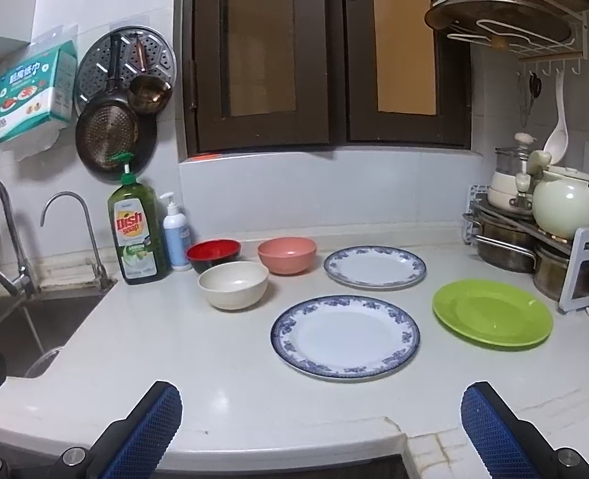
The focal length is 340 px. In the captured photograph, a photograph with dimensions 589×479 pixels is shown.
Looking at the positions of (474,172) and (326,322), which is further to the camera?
(474,172)

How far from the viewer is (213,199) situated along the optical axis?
75.4 centimetres

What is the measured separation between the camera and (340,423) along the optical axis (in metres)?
0.312

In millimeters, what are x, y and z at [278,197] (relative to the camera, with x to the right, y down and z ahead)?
(-37, -93, 761)

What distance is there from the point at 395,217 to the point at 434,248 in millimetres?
122

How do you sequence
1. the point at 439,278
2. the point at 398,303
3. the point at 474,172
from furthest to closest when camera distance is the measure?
the point at 474,172, the point at 439,278, the point at 398,303

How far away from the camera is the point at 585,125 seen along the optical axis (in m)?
0.456

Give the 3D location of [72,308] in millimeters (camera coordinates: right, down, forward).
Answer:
(-537, 145, 684)

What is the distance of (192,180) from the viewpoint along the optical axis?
737mm

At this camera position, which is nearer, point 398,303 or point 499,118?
point 398,303

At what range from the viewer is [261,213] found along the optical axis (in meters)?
0.770

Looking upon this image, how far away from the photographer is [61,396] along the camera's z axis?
34.7 centimetres

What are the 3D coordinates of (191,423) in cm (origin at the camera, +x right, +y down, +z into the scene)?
(-11.5, 19.4, 31.8)

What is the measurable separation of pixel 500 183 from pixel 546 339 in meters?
0.370

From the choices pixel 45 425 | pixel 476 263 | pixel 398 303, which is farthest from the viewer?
pixel 476 263

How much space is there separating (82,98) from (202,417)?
743mm

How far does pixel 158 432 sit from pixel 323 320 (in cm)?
43.5

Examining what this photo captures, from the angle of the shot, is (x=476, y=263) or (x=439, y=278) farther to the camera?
(x=476, y=263)

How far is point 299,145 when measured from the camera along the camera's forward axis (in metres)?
0.733

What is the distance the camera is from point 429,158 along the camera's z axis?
0.744m

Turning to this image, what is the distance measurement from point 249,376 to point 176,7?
77.8 centimetres

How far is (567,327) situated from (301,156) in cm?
62.3

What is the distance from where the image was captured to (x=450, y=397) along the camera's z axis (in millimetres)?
324
